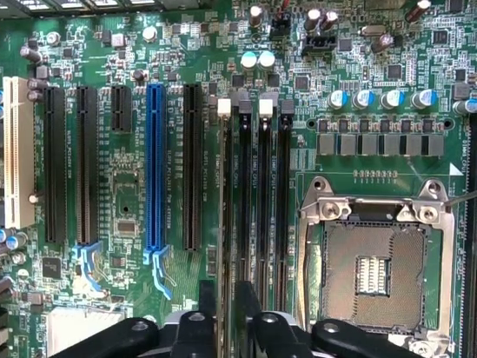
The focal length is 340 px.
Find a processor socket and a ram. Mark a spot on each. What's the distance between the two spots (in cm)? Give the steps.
Processor socket: pixel (373, 274), depth ~ 17.9 cm
Ram: pixel (225, 209), depth ~ 18.7 cm
Offset in the image plane ~ 8.4 cm
Depth offset = 18.7 - 17.9 = 0.8 cm
Straight-line distance = sqrt(offset in the image plane**2 + depth offset**2) = sqrt(8.4**2 + 0.8**2) = 8.4 cm
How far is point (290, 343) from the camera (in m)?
0.087
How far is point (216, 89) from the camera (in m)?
0.188
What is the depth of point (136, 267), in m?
0.200
